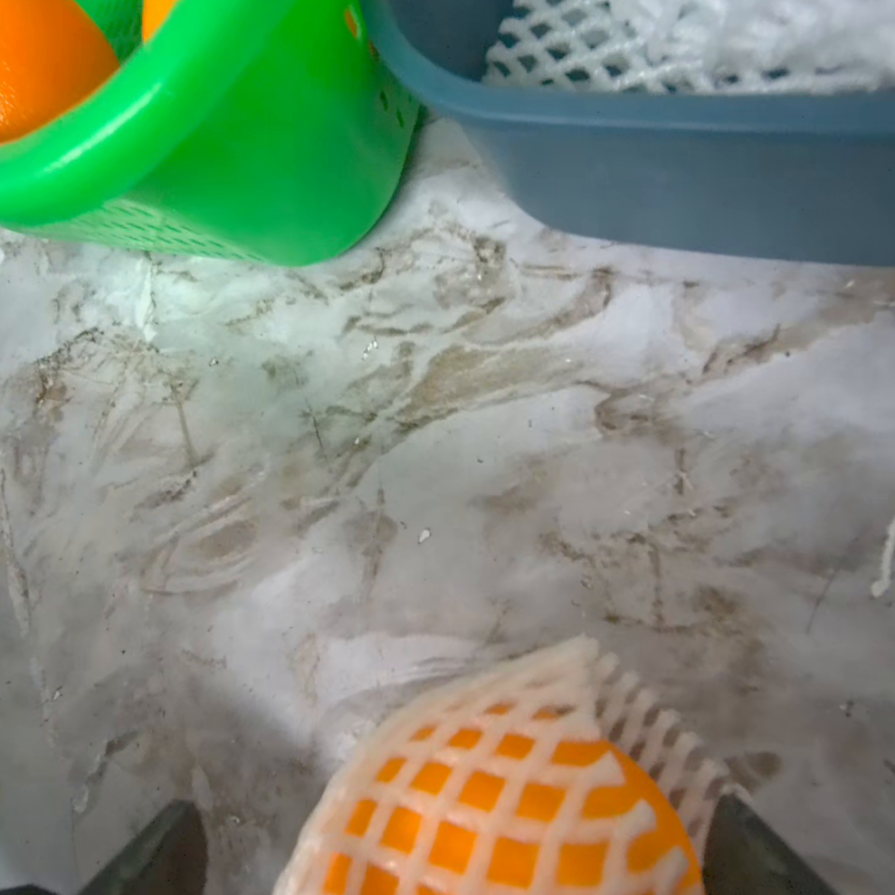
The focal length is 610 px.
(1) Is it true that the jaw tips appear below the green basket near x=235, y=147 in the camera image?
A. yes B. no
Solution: A
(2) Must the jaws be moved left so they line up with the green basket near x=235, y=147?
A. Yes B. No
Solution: A
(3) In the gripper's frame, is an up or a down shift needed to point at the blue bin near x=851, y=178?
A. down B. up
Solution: B
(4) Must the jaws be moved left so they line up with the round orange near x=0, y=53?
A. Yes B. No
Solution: A
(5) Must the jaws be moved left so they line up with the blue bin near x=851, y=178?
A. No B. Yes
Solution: A
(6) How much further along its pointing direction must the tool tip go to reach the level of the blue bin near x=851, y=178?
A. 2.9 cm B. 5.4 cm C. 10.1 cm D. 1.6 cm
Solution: B
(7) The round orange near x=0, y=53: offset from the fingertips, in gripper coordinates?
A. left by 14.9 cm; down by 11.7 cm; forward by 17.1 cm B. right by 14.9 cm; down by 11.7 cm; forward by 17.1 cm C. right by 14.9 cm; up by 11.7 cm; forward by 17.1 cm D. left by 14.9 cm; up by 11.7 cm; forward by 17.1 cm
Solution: D
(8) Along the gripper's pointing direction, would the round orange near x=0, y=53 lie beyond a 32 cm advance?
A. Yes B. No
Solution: B
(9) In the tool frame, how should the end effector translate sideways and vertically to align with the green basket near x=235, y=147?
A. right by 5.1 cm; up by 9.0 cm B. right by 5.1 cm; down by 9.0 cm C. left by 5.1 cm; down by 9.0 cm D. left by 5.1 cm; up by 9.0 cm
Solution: D
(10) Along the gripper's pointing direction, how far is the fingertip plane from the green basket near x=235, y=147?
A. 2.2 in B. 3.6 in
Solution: B
